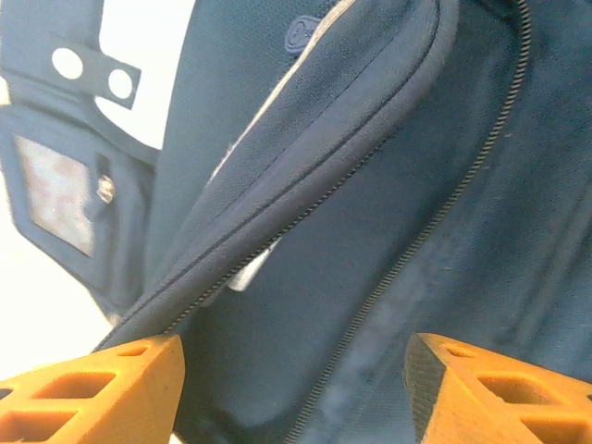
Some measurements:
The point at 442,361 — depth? ~75mm.
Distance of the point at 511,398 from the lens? ~73mm.
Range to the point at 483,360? ~76mm.
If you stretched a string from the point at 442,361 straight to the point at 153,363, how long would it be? ~61mm.
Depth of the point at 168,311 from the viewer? ~89mm.
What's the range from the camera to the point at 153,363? ~76mm.
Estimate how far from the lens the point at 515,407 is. ~60mm.
